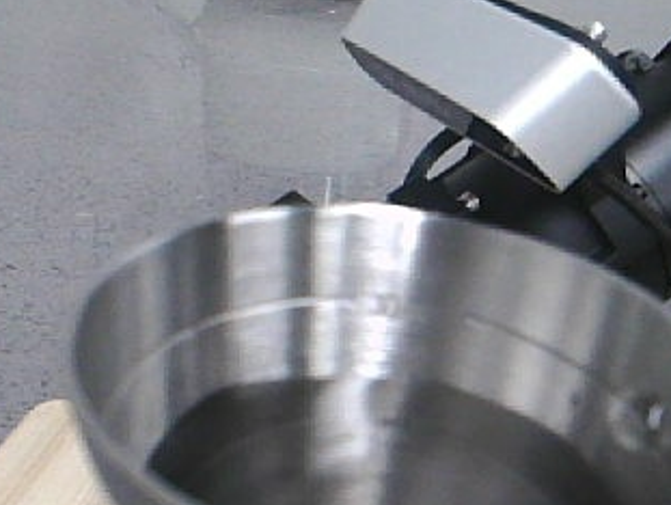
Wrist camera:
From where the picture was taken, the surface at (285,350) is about 9.8 cm away.
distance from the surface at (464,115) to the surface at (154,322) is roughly 16.1 cm
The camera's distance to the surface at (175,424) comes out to 9.1 cm.
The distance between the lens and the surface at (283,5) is 93.2 cm.
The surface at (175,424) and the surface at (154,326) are 1.0 cm apart.
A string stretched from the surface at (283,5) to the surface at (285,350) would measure 86.4 cm.
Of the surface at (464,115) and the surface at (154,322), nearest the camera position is the surface at (154,322).
